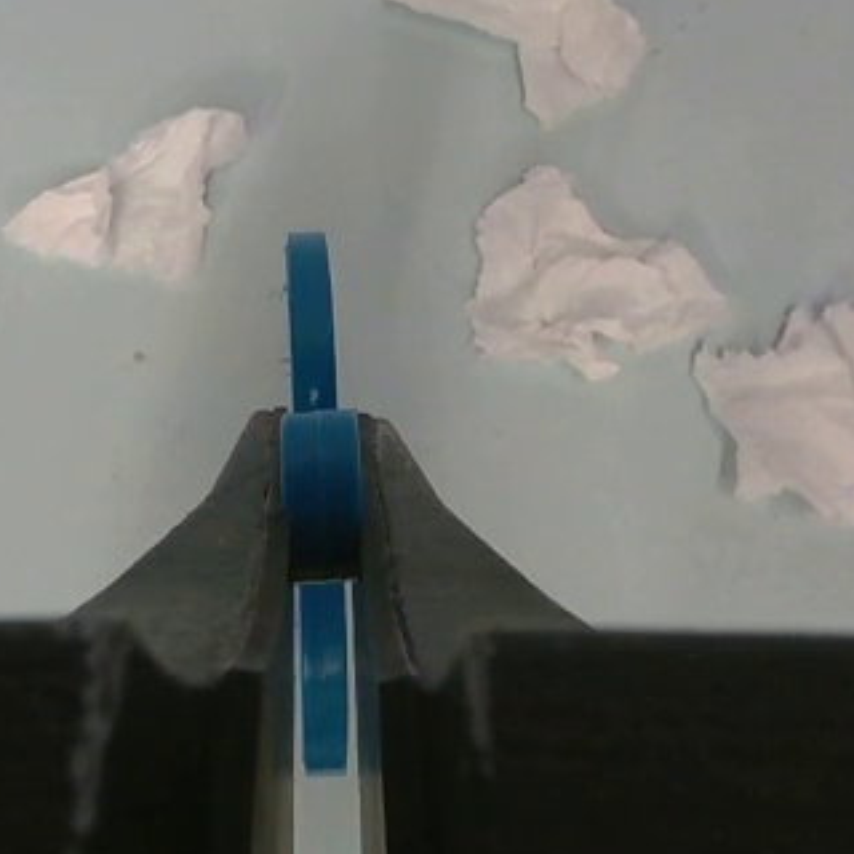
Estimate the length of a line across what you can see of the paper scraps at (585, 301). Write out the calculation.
Real span ≈ 7.8 cm
Endpoints: (476, 232), (659, 347)
Span in pixels = √((659 - 476)² + (347 - 232)²) = 216 px
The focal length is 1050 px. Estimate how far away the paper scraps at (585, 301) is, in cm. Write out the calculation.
Depth = focal length · real span / span in pixels = 1050 · 7.8 / 216 = 37.9 cm
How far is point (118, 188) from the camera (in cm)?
42.6
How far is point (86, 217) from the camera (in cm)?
42.4
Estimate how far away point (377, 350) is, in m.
0.39
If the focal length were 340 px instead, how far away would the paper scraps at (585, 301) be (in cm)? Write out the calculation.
Depth = focal length · real span / span in pixels = 340 · 7.8 / 216 = 12.3 cm
